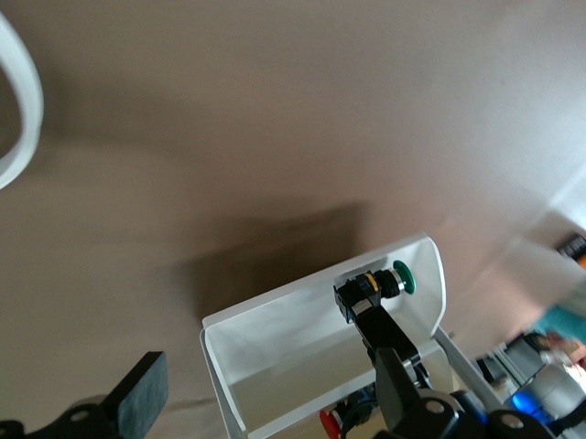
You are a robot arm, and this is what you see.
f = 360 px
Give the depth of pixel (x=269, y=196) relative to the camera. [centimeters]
37.2 cm

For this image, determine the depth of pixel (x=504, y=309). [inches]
42.4 in

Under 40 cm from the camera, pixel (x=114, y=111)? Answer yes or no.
Yes

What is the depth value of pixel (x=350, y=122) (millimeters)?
349 mm

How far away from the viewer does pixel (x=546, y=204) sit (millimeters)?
674 mm

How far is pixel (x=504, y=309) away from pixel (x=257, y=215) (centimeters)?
100.9 cm

